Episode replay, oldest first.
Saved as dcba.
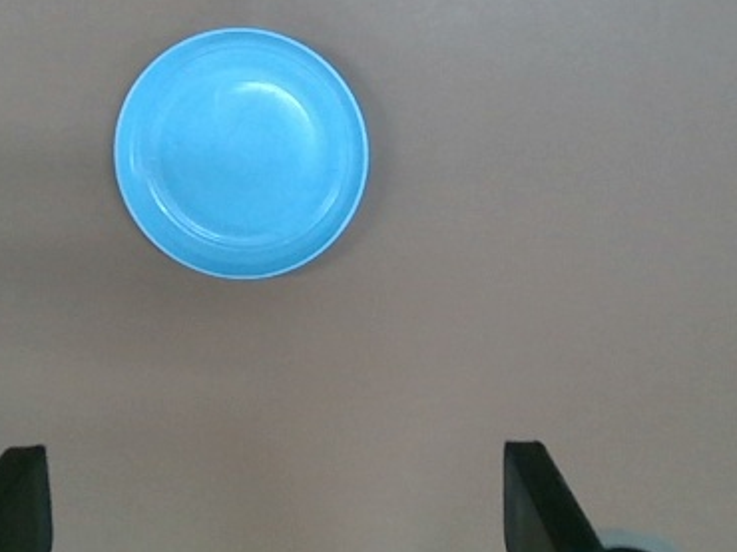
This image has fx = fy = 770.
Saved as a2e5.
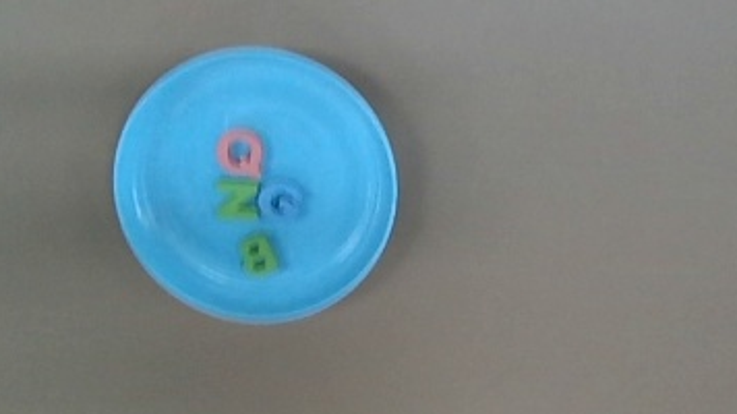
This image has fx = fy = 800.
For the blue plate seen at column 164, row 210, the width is 8 in.
